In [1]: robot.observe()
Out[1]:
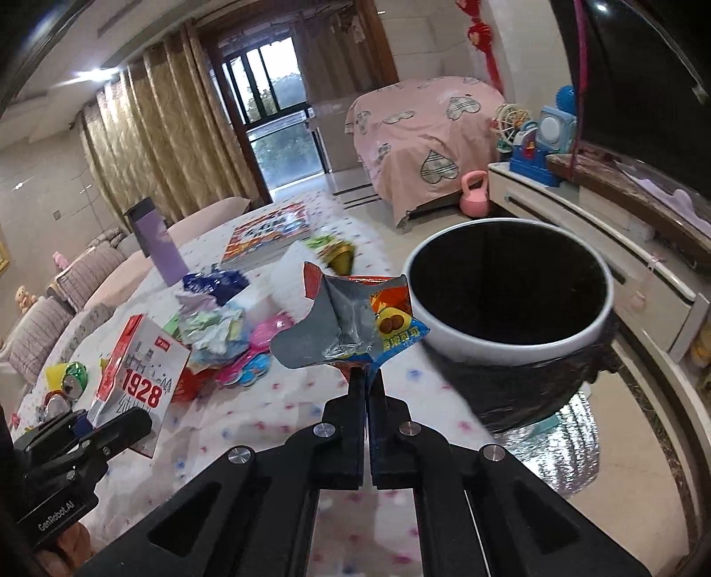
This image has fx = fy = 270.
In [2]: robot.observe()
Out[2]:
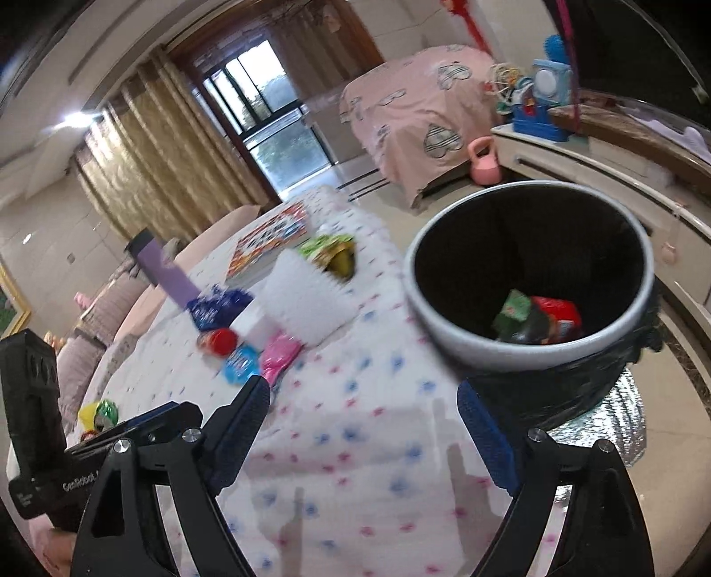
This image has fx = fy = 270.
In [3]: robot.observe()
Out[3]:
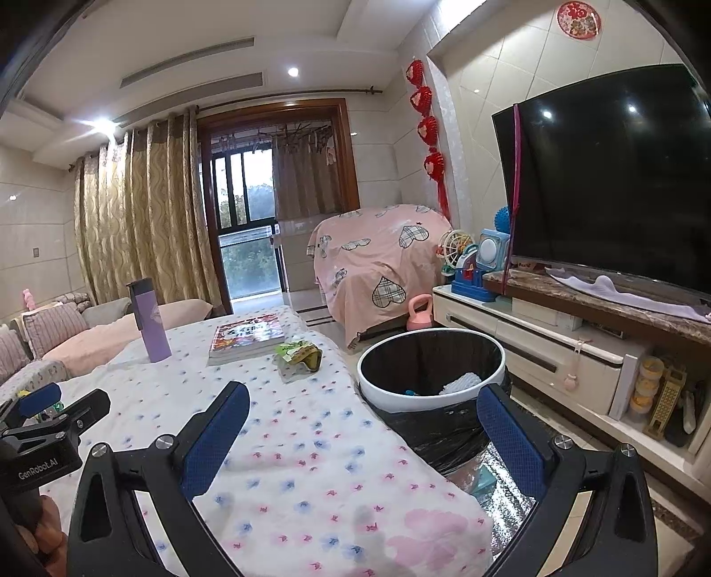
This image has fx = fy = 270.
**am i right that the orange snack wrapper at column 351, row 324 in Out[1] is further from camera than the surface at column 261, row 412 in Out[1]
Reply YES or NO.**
NO

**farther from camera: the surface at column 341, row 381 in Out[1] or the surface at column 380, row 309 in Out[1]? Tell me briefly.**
The surface at column 341, row 381 in Out[1].

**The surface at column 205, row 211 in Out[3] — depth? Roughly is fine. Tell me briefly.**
Maybe 2144 millimetres.

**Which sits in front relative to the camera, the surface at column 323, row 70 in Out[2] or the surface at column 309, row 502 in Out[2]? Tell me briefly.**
the surface at column 309, row 502 in Out[2]

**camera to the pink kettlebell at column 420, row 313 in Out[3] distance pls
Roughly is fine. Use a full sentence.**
The camera is 1657 millimetres from the pink kettlebell at column 420, row 313 in Out[3].

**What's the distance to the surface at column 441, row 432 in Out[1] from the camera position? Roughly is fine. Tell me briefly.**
160 millimetres, roughly.

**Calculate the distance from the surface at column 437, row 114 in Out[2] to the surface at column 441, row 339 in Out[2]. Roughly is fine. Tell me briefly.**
My estimate is 1364 millimetres.

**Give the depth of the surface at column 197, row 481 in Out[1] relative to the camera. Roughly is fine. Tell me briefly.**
Roughly 50 millimetres from the viewpoint.

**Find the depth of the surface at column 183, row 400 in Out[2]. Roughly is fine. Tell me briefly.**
Approximately 283 millimetres.

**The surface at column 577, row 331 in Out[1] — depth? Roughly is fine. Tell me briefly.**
It's 198 millimetres away.

